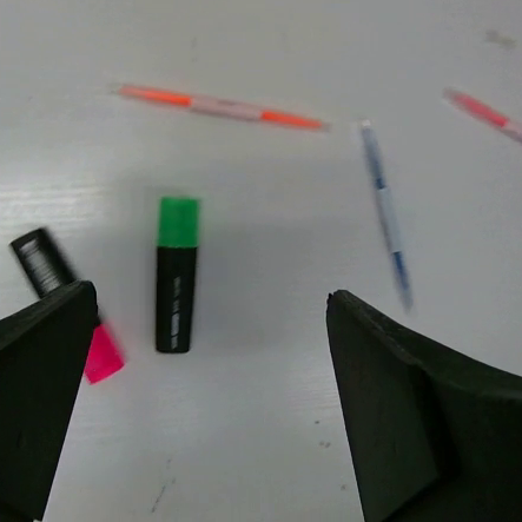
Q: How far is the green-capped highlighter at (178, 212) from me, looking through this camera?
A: ~30.0 cm
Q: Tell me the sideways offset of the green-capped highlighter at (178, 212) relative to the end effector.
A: Left: 2.7 cm
